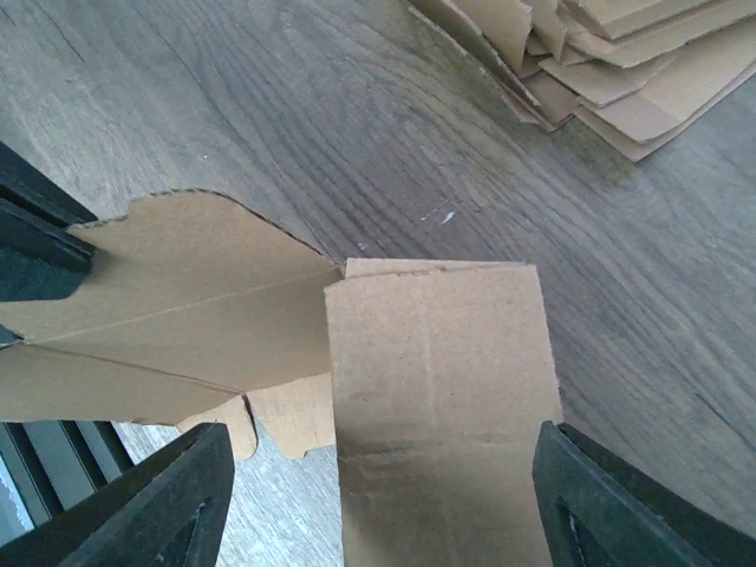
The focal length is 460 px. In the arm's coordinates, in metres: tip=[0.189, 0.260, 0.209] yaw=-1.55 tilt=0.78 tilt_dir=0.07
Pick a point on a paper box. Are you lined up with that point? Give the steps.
Paper box: at (206, 313)
Going straight down, the gripper lands at: (384, 449)
Offset right in the image: about -0.053 m
Offset up in the image: about 0.037 m
Image right, in the arm's axes = (cos(yaw), sin(yaw)) = (cos(-1.55), sin(-1.55)) = (0.021, -1.000)
Image up, in the arm's axes = (-sin(yaw), cos(yaw)) = (1.000, 0.021)
Move = offset right * image right + offset up * image up = -0.053 * (0.021, -1.000) + 0.037 * (1.000, 0.021) = (0.036, 0.054) m
Target = tip + move = (0.189, 0.260) + (0.036, 0.054) = (0.225, 0.314) m
Distance to move = sqrt(0.036^2 + 0.054^2) = 0.065 m
Lined up (within 0.02 m)? 0.065 >= 0.02, so no
